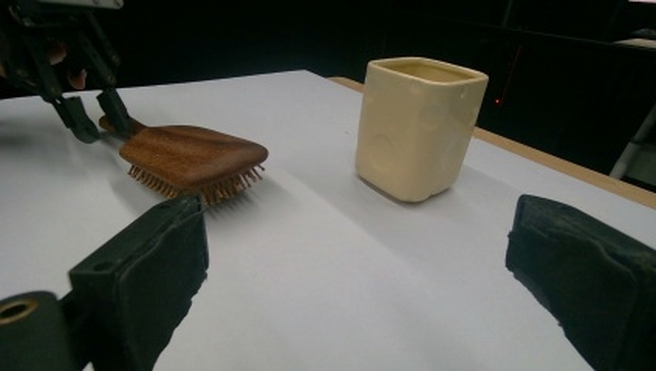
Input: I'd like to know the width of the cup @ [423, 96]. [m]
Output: 0.095m.
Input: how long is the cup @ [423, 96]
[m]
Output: 0.139m.
